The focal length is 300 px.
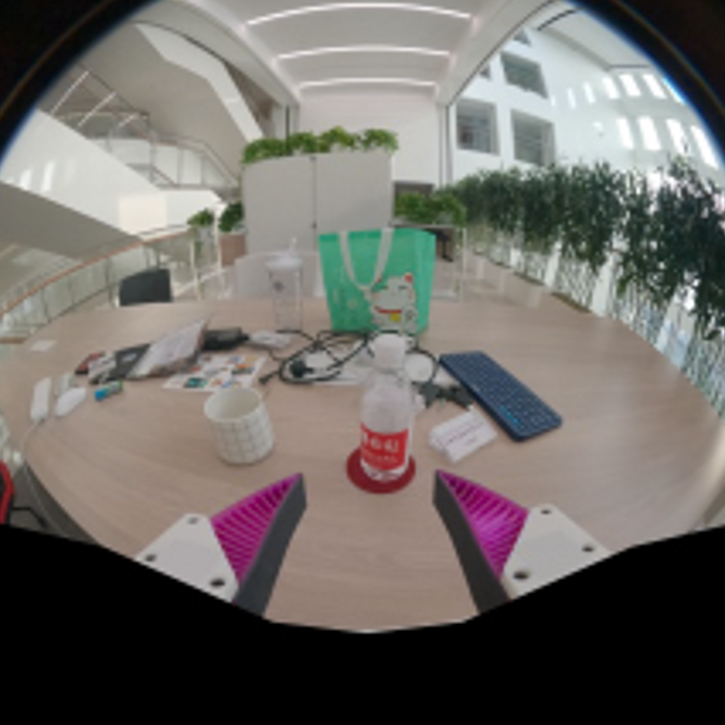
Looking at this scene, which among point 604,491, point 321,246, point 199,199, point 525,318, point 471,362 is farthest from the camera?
point 199,199

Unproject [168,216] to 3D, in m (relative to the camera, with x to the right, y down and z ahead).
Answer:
(-3.080, -2.301, 3.489)

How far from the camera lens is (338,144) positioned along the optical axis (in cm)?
239.8

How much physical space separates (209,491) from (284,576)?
5.93 inches

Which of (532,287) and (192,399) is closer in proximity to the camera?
(192,399)

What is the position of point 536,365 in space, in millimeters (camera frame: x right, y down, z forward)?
(390, 8, 589)

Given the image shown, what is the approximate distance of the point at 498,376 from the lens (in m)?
0.53

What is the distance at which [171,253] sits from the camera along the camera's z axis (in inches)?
156.92

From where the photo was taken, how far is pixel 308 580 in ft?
0.73

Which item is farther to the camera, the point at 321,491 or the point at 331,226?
the point at 331,226

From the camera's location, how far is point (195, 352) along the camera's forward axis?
1.924ft

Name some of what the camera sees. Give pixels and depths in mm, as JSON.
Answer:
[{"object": "green paper bag", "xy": [372, 280], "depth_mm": 645}, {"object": "white ceramic mug", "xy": [239, 423], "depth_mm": 325}, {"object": "red label", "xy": [386, 447], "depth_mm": 308}, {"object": "white card", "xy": [461, 430], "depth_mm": 388}, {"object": "round pale wooden table", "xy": [192, 495], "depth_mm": 299}, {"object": "round red coaster", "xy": [382, 485], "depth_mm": 331}]

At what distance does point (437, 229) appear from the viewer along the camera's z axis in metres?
2.74

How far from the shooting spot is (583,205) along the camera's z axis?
1776 mm

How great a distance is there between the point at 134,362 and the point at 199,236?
2979 mm

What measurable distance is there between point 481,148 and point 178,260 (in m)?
6.61

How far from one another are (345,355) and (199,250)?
3287 mm

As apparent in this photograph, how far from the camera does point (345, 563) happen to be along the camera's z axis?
9.51 inches
